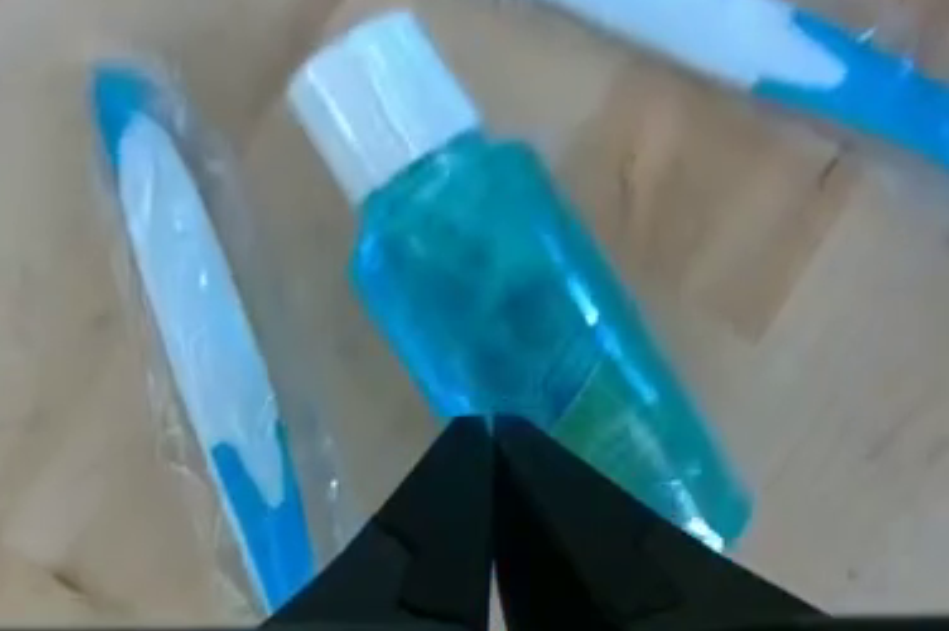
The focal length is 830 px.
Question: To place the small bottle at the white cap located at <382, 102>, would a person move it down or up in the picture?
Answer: up

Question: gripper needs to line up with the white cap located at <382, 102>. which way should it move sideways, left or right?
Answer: left

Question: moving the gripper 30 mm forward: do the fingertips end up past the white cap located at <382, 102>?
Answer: yes

